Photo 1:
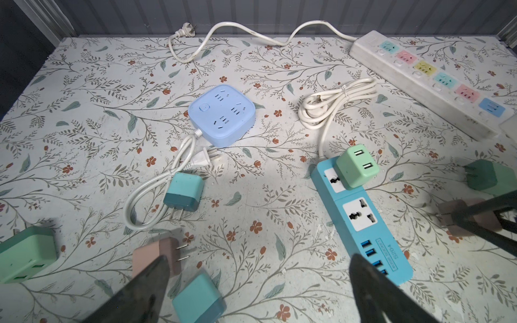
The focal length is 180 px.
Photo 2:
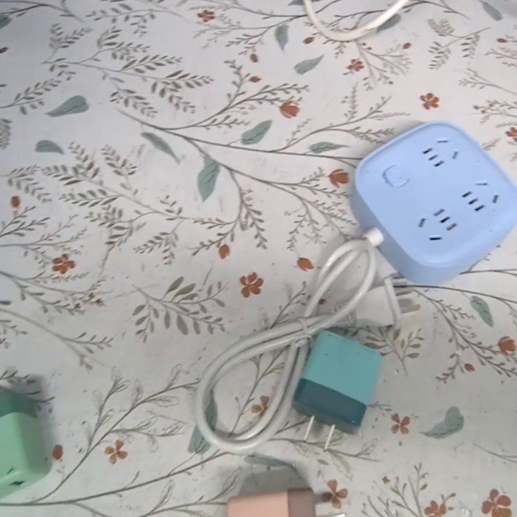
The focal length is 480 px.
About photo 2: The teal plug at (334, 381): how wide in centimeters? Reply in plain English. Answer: The teal plug at (334, 381) is roughly 4.3 centimetres across.
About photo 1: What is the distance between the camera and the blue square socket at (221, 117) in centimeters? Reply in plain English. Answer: From the look of it, the blue square socket at (221, 117) is 30.3 centimetres from the camera.
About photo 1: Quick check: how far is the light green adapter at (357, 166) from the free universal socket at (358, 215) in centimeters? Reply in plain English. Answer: The Euclidean distance from the light green adapter at (357, 166) to the free universal socket at (358, 215) measures 6.6 centimetres.
